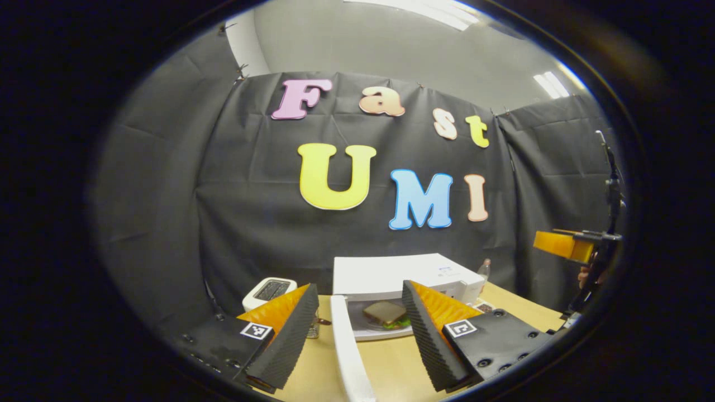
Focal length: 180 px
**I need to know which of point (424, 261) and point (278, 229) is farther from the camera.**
Point (278, 229), I'd say.

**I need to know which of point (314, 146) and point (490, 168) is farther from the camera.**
Point (490, 168), I'd say.

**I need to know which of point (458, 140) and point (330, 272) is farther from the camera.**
Point (458, 140), I'd say.

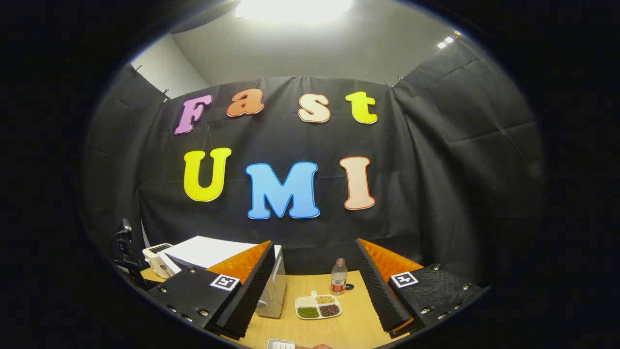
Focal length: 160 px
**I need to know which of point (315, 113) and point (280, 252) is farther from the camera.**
Point (315, 113), I'd say.

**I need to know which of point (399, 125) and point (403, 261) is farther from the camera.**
Point (399, 125), I'd say.

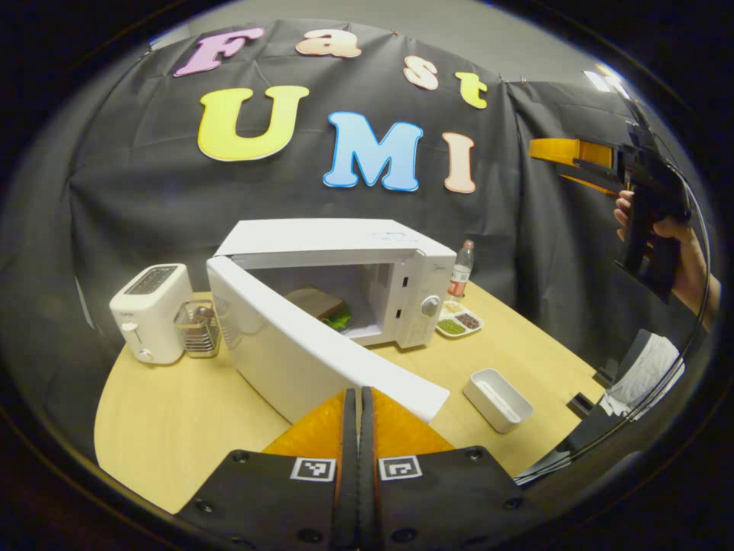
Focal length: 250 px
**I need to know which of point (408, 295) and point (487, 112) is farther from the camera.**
Point (487, 112), I'd say.

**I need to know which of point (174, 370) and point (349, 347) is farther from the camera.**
Point (174, 370), I'd say.

